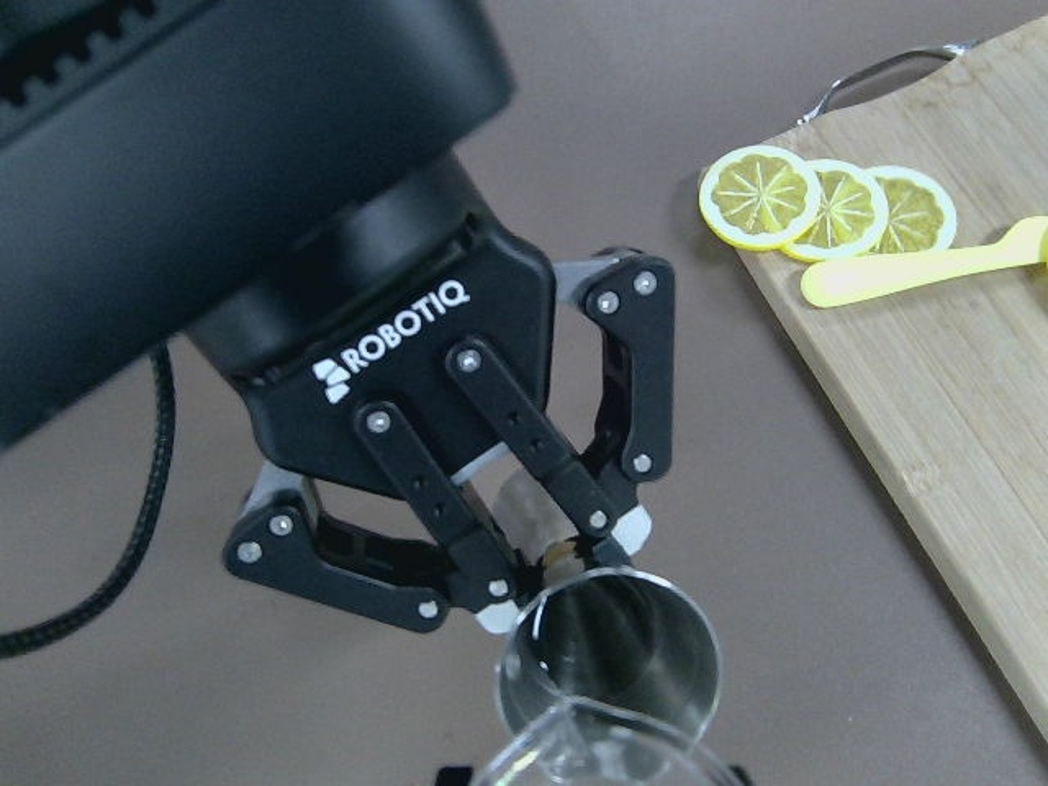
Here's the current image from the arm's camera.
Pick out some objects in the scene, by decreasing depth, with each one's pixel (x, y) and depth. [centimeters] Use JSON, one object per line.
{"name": "lemon slice", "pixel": [754, 197], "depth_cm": 37.6}
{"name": "lemon slice", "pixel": [922, 215], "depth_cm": 36.8}
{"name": "lemon slice", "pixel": [852, 216], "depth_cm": 36.7}
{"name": "yellow plastic spoon", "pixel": [829, 284], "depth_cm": 35.5}
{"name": "wooden cutting board", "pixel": [942, 388], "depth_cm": 34.6}

